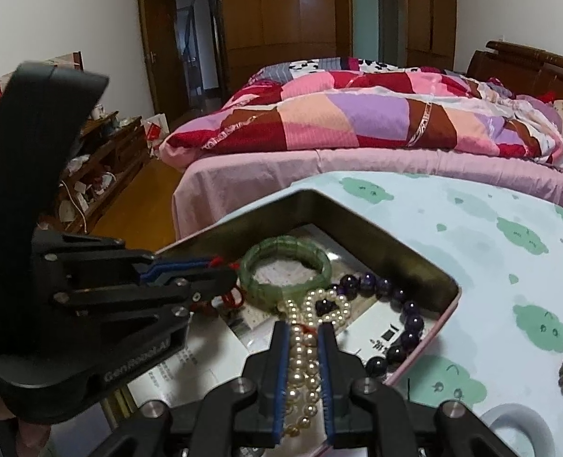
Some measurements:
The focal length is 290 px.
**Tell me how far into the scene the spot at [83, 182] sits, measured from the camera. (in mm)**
Approx. 1475 millimetres.

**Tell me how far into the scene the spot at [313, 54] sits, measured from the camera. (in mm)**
Approx. 2720 millimetres.

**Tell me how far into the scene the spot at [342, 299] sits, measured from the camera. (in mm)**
Approx. 157 millimetres.

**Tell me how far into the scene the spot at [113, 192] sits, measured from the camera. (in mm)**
Approx. 1705 millimetres.

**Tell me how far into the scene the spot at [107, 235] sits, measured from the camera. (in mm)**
Approx. 1405 millimetres.

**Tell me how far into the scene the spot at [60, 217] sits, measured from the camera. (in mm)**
Approx. 1215 millimetres.

